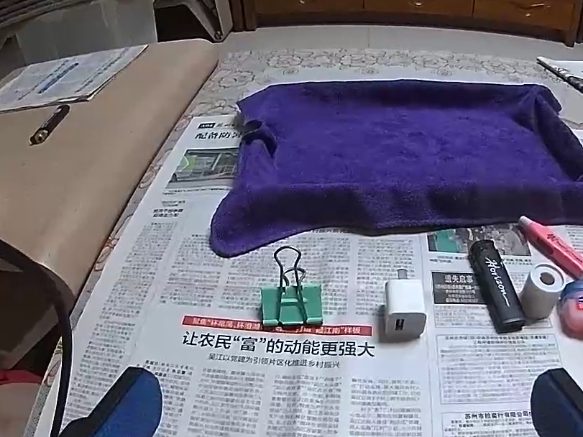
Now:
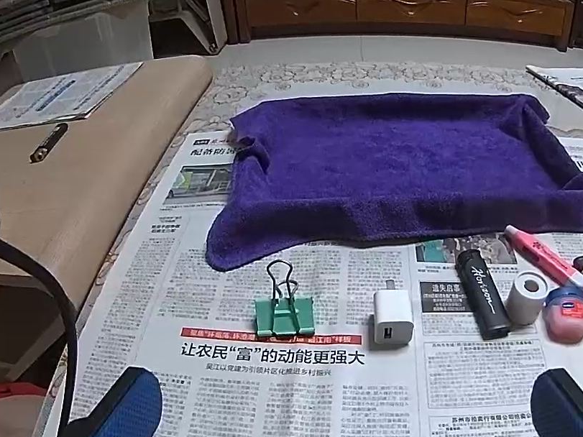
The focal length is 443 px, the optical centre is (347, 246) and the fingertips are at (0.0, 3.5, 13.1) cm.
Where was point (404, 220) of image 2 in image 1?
[416, 208]
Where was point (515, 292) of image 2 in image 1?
[531, 284]
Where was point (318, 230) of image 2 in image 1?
[327, 216]
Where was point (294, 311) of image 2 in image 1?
[302, 300]
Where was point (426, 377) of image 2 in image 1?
[439, 371]
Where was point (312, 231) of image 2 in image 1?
[321, 218]
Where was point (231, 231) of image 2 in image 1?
[237, 216]
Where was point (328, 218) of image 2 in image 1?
[338, 204]
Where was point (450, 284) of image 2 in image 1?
[463, 275]
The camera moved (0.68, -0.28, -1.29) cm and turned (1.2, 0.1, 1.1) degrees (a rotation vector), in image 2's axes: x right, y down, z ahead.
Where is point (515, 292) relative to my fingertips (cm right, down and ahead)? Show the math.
Same point in image 1: (531, 284)
Lens distortion: too large to triangulate
Depth by eye ≈ 30.1 cm
Right of the camera ≈ 12.1 cm
Down from the camera ≈ 3.3 cm
From the fingertips = (right, down, depth) - fingertips = (12.1, 3.3, 30.1) - (0.0, 3.5, 13.1) = (12.1, -0.2, 17.0) cm
Would the fingertips close on that exact spot? no
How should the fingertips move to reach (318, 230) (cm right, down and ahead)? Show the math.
Same point in image 1: (327, 216)
Lens distortion: small
Without the rotation = (327, 216) rotated by (-1.2, -0.1, -1.1) degrees = (326, 226)
Parallax in x = 326 - 318 = 8 px, too small to triangulate
Depth by eye ≈ 37.2 cm
Right of the camera = (x - centre x) * depth / focal length = (318 - 347) * 37.2 / 443 = -2.4 cm
Down from the camera = (y - centre y) * depth / focal length = (230 - 246) * 37.2 / 443 = -1.3 cm
From the fingertips = (right, down, depth) - fingertips = (-2.4, -1.3, 37.2) - (0.0, 3.5, 13.1) = (-2.4, -4.8, 24.1) cm
Would the fingertips close on that exact spot? no
